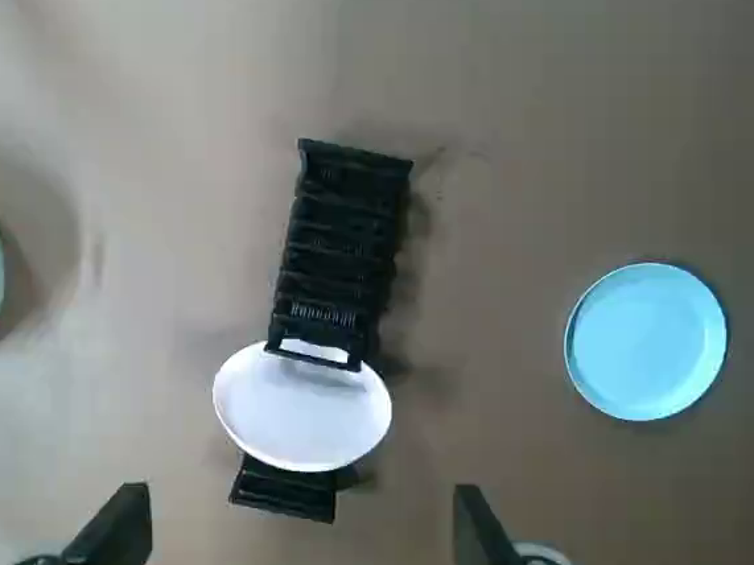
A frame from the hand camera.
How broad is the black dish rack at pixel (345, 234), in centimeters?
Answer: 13.0
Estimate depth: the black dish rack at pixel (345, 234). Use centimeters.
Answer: 56.8
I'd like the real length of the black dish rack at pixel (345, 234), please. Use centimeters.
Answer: 21.6
